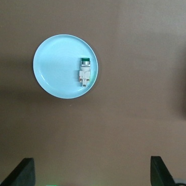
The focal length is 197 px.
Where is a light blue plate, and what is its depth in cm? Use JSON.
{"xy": [56, 70], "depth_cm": 57.5}
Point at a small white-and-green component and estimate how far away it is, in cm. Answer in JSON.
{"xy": [84, 72], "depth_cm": 54.4}
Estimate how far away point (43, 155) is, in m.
0.659
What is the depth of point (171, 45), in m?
0.554
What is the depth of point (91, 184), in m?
0.688
